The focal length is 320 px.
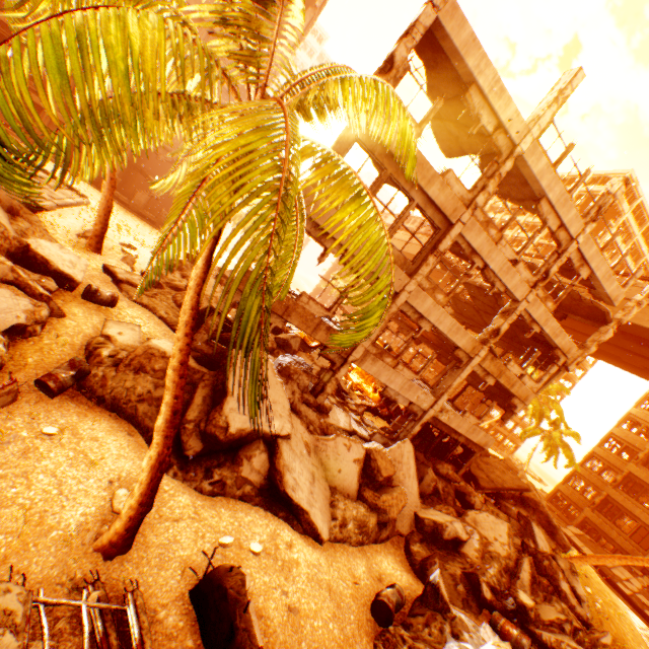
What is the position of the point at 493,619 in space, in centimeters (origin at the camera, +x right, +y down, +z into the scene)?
(452, 788, 868)

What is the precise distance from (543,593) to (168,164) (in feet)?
143

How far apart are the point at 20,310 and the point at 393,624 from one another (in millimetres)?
11284

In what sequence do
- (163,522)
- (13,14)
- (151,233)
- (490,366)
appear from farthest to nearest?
(151,233)
(490,366)
(163,522)
(13,14)

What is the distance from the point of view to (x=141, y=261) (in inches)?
629

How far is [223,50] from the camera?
437 cm

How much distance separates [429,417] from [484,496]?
28.7 feet

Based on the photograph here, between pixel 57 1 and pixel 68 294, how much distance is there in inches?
306

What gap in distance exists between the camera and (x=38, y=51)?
273cm

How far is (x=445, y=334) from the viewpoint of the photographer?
508 inches

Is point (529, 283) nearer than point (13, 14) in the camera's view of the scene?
No

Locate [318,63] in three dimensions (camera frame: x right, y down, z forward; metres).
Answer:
(-1.16, -54.52, 67.75)

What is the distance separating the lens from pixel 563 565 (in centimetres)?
1286

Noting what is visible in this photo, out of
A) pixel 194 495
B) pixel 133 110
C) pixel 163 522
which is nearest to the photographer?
pixel 133 110

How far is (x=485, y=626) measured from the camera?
26.5 feet

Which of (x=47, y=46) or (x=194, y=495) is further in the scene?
(x=194, y=495)

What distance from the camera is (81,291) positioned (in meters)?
10.4

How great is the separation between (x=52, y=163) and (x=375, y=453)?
30452 mm

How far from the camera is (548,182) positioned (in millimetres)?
11766

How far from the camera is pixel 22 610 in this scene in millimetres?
3461

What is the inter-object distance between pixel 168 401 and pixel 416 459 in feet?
37.6

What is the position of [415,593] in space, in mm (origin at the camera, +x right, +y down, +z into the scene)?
(2414, 7163, 8633)
